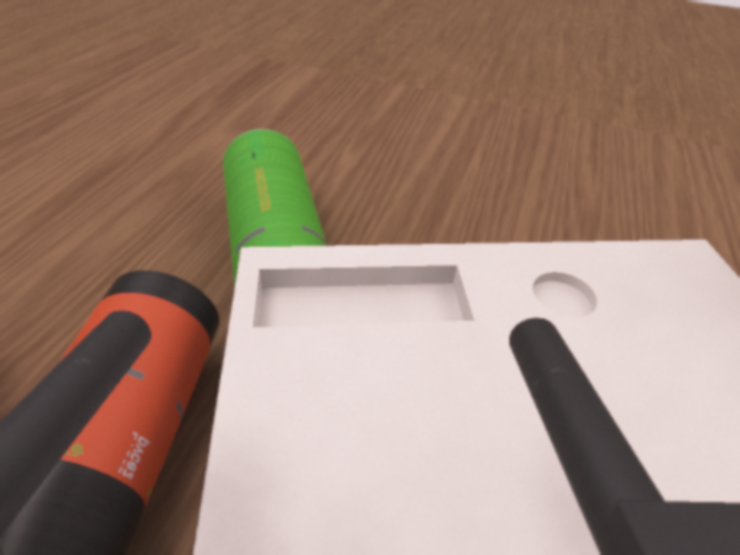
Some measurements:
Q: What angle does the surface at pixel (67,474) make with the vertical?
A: 67°
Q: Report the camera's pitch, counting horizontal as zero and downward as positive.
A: 44°
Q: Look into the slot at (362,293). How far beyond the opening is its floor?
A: 1.1cm
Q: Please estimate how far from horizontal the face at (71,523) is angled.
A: 47°
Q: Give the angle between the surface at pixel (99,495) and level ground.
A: 49°
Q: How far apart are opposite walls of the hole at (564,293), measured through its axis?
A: 2.6cm
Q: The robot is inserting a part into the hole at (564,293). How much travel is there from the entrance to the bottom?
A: 0.6cm
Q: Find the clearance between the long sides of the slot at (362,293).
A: 3.1cm
